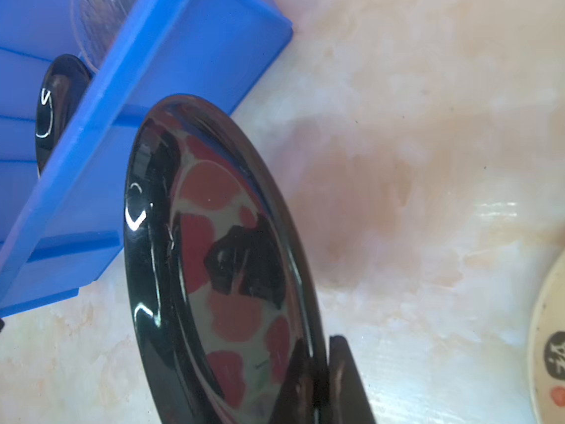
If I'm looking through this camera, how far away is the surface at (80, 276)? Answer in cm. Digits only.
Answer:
35.5
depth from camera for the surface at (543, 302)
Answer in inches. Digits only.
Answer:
5.0
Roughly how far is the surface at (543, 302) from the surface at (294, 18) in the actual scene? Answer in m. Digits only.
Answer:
0.202
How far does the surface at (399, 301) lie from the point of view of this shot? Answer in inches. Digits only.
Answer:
7.1
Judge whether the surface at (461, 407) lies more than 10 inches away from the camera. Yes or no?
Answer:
No
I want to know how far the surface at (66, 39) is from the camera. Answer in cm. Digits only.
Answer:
37.0
